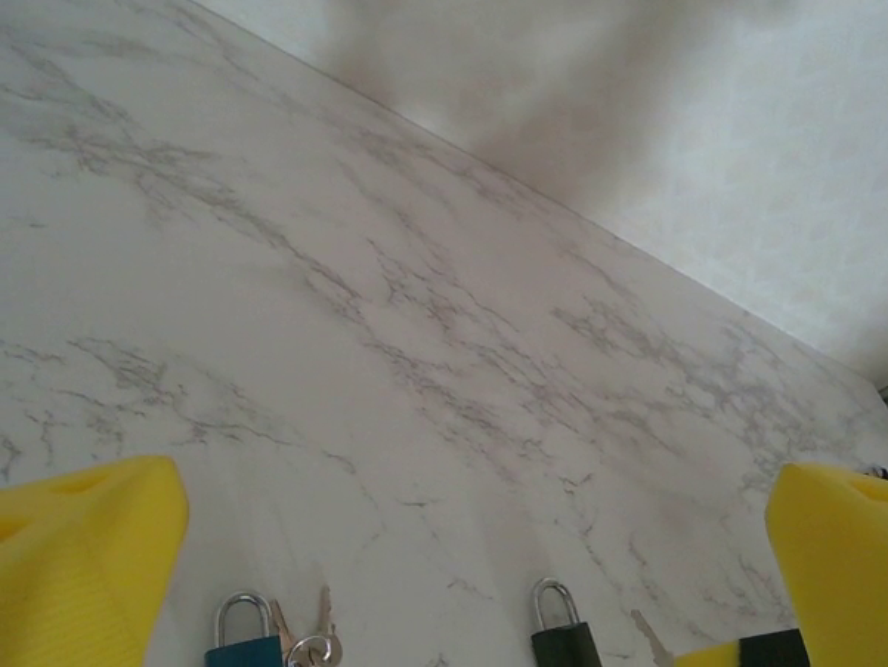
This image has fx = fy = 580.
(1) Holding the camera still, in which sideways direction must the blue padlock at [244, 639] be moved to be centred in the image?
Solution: right
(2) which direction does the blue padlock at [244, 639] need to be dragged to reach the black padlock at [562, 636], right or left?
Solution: right
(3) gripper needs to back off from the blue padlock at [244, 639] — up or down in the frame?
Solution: up
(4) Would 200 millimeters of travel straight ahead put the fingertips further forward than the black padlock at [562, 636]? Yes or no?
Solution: yes
